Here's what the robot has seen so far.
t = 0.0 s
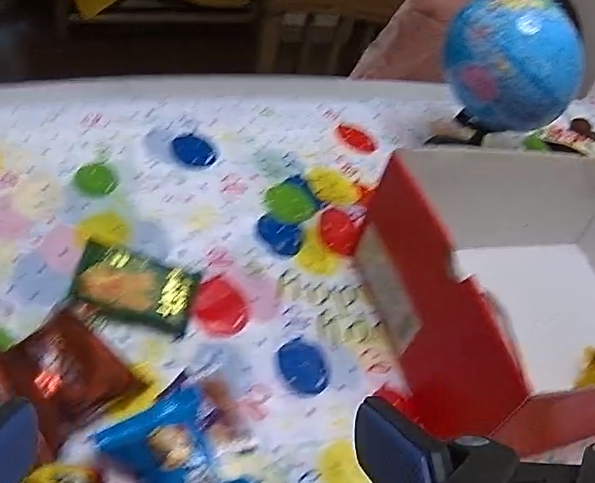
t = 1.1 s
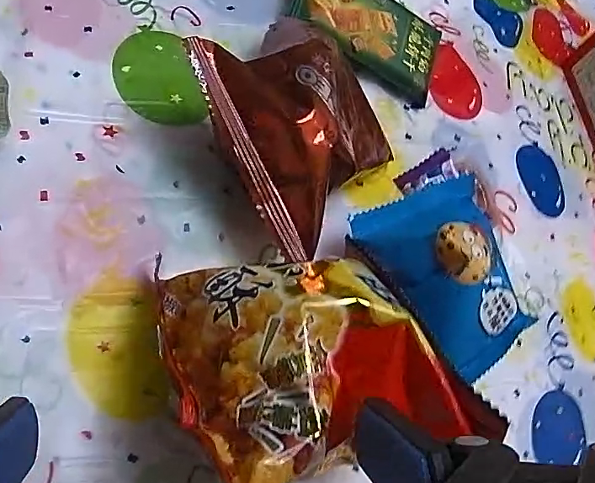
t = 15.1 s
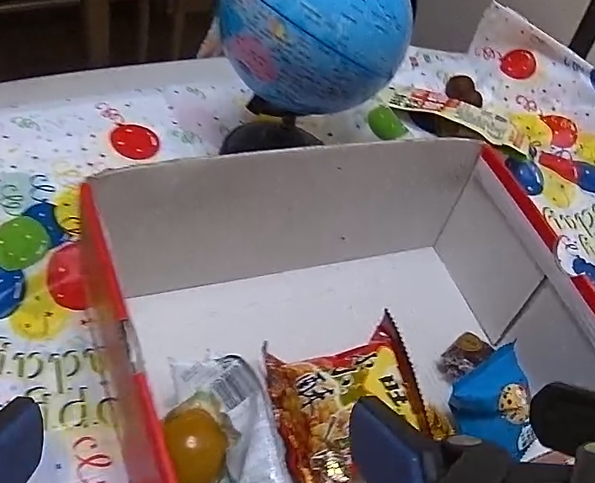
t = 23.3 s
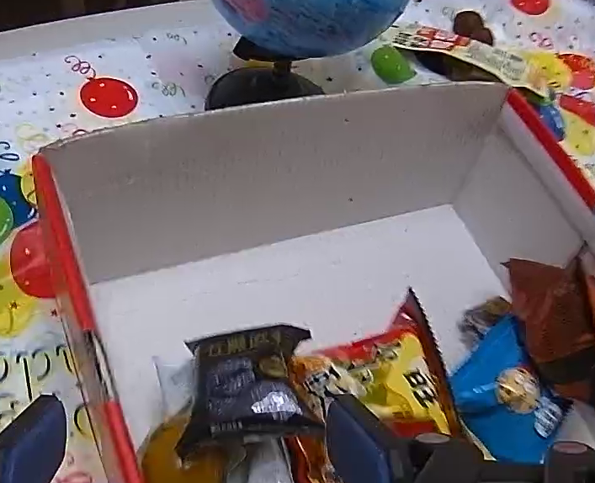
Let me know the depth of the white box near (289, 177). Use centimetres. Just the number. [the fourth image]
34.6
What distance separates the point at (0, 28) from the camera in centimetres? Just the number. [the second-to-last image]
187.9
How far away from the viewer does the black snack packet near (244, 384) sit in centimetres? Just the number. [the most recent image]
24.0
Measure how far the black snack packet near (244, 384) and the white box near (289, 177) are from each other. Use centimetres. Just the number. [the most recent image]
14.0
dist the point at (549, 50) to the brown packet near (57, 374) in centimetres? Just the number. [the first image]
47.0
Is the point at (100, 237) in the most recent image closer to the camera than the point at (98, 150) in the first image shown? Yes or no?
yes
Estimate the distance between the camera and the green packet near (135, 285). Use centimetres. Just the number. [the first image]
41.5
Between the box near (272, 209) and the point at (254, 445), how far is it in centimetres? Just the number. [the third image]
15.0
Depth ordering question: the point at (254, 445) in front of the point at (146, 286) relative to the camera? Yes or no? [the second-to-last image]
yes
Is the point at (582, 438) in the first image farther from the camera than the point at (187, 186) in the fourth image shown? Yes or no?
yes
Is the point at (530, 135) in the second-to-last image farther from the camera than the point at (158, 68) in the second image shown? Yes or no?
yes
